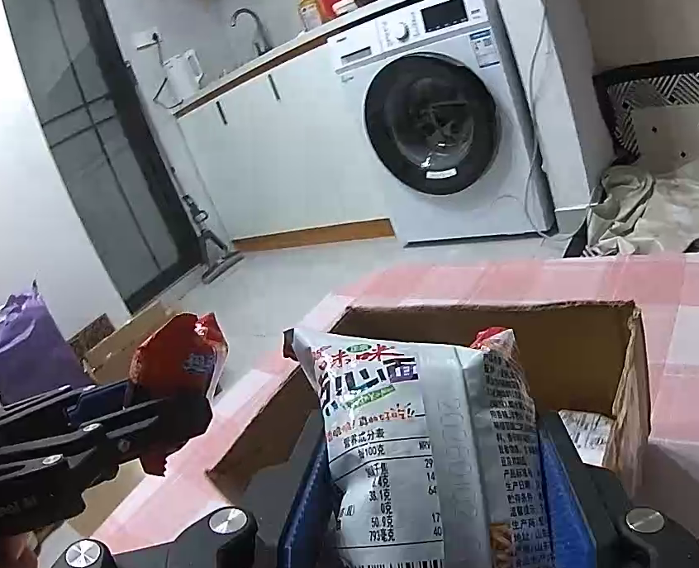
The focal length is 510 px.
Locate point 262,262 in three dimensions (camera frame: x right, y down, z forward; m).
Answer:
(-0.500, -0.123, 2.871)

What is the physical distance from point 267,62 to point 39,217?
1.26m

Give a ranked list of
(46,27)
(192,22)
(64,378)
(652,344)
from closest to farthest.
(652,344) < (64,378) < (46,27) < (192,22)

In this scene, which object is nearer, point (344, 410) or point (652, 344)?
point (344, 410)

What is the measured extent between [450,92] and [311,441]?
1.85 metres

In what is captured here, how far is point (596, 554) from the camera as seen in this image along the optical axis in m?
0.07

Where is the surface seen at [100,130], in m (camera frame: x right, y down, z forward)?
(-1.453, -0.868, 2.561)

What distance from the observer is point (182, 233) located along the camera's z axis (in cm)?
297.2

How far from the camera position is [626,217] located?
1649 millimetres

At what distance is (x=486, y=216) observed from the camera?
1957mm

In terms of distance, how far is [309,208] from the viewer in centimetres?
260.9

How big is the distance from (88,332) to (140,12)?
6.528ft

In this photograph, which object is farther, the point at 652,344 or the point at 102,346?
the point at 102,346

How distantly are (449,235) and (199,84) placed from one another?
175.6cm

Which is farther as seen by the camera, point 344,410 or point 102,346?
point 102,346

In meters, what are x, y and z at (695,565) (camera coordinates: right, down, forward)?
(0.050, 0.043, 0.054)

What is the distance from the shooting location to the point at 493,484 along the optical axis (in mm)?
96

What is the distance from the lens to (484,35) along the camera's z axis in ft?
5.05

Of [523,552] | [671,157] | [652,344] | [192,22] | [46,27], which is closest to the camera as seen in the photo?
[523,552]

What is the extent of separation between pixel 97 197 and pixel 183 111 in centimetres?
69.7

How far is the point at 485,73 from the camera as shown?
161.7 centimetres

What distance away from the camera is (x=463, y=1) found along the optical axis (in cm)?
152.0

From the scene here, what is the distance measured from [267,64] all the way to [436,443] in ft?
8.10
